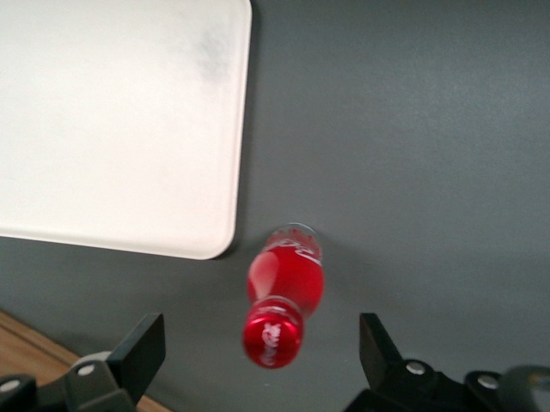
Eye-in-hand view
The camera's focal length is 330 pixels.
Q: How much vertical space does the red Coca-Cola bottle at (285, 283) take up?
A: 0.176 m
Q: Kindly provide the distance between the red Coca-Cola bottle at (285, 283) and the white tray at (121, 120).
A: 0.246 m
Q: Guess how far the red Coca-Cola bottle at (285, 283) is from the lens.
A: 0.192 m
